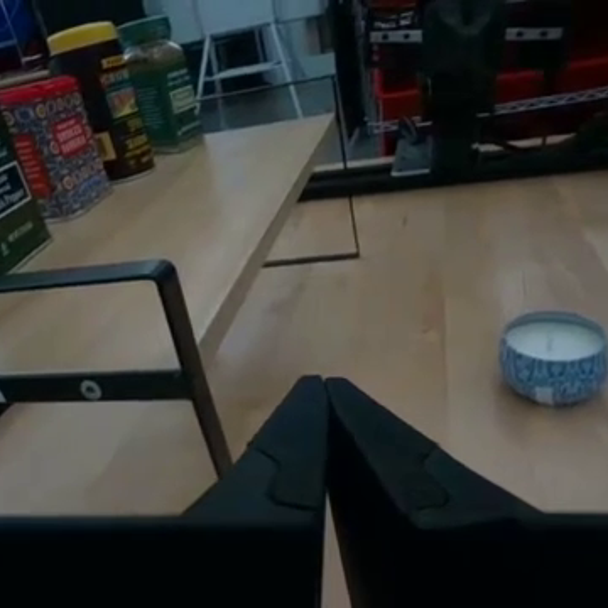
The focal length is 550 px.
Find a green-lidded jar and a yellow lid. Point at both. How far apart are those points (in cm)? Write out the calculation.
Green-lidded jar: pixel (162, 85), depth ≈ 45.3 cm
Yellow lid: pixel (88, 34), depth ≈ 37.6 cm
Offset across the image ≈ 3.6 cm
Depth offset = 45.3 − 37.6 = 7.7 cm
Total distance = √(offset across the image² + depth offset²) = √(3.6² + 7.7²) = 8.5 cm
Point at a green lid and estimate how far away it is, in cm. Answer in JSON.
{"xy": [147, 31], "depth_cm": 44.3}
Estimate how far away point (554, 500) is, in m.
0.270
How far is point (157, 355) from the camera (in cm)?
16.9
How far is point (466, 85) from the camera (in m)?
0.649
